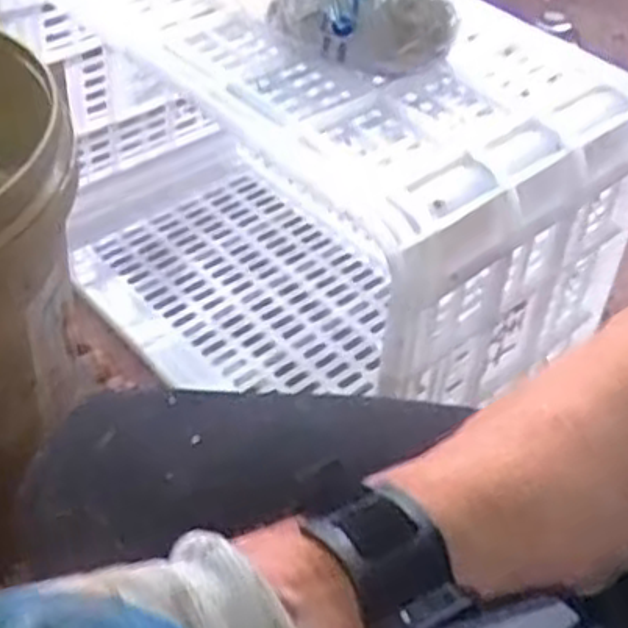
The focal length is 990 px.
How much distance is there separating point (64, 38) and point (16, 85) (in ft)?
0.510

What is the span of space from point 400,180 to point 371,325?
1.280 ft

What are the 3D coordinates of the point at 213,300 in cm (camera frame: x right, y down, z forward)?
(-10.7, -1.5, 104.6)

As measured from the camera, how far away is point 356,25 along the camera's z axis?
69.5 centimetres

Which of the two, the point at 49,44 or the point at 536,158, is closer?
the point at 536,158

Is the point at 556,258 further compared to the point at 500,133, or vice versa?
the point at 556,258

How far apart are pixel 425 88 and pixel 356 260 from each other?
0.379 meters

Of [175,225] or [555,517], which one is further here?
[175,225]

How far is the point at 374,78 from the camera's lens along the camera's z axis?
730mm

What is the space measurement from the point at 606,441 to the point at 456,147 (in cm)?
35.7

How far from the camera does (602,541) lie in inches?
13.73

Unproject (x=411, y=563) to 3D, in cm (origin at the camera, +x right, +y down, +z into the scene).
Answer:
(3.0, 7.6, 31.6)

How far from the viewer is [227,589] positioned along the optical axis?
0.298m

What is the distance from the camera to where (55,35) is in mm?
943

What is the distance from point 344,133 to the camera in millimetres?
674

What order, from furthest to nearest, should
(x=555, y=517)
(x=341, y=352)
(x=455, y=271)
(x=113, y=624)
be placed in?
(x=341, y=352) → (x=455, y=271) → (x=555, y=517) → (x=113, y=624)

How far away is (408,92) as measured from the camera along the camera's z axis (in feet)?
2.355

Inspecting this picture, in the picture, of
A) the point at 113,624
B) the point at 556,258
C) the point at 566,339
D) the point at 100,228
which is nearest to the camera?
the point at 113,624

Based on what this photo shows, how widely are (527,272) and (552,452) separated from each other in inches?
16.17

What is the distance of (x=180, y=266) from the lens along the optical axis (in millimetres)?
1079

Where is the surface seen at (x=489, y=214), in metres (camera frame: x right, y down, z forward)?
(0.116, -0.066, 0.655)

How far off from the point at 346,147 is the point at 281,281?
412 mm

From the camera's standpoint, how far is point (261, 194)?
1.169m
